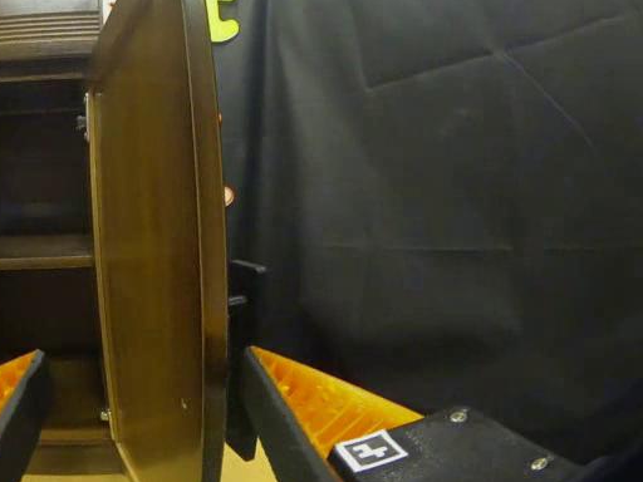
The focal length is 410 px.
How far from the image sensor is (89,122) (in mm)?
333

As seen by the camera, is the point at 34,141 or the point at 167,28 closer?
the point at 167,28

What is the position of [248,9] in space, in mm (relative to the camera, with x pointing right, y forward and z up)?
(-164, 1042, 796)

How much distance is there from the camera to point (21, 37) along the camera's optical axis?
0.914ft

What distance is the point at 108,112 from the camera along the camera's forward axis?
0.874ft

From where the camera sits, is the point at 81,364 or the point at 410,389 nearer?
the point at 81,364

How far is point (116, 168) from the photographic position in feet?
0.846

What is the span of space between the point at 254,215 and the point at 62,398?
74.5 cm

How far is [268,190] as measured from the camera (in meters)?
1.096

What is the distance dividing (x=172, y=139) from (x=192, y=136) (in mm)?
24

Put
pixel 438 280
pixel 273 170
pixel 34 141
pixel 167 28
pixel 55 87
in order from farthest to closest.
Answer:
pixel 273 170 → pixel 438 280 → pixel 34 141 → pixel 55 87 → pixel 167 28

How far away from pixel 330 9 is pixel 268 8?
0.266m

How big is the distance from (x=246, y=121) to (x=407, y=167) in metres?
0.496

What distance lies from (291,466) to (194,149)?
0.402ft

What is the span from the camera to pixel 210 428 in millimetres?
159

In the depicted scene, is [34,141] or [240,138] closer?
[34,141]

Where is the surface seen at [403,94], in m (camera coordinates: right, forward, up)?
(0.200, 0.817, 0.334)

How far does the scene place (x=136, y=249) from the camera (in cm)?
22.6

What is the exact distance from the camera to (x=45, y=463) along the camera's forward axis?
431mm

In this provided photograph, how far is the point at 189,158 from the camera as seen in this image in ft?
0.457

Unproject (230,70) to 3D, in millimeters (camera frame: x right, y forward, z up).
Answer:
(-228, 1017, 538)

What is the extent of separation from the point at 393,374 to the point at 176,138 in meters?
0.841

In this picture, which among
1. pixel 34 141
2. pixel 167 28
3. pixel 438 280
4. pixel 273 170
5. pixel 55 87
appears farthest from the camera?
pixel 273 170
